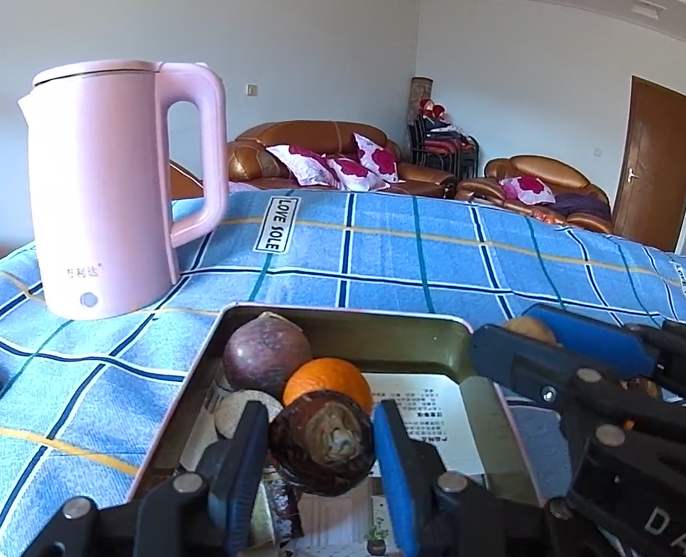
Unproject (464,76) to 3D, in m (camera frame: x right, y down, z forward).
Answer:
(1.435, -2.396, 3.820)

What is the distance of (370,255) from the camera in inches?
15.20

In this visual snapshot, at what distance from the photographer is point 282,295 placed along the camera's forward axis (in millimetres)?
323

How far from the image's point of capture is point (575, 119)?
326.1 cm

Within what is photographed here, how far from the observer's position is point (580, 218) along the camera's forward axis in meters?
2.785

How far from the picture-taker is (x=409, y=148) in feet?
13.385

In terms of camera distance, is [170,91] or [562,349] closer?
[562,349]

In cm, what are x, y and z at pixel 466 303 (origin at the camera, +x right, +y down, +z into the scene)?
(11.4, 2.1, 33.7)

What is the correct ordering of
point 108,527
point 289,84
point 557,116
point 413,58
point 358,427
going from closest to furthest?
point 108,527, point 358,427, point 289,84, point 557,116, point 413,58

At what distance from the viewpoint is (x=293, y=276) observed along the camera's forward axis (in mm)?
350

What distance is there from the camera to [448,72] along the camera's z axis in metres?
3.911

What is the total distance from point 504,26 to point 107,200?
4700mm

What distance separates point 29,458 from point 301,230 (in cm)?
33.2

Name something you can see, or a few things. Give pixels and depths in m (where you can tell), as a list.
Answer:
- pink metal tin (184, 399): 0.149 m
- purple round fruit (266, 350): 0.185 m
- pink kettle (108, 190): 0.250 m
- dark brown fruit (322, 442): 0.108 m
- pale fruit (242, 412)

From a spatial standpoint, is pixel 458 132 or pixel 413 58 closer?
pixel 458 132

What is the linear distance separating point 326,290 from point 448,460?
0.193m

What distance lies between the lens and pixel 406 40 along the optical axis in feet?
12.456

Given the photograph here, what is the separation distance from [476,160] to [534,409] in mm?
4160
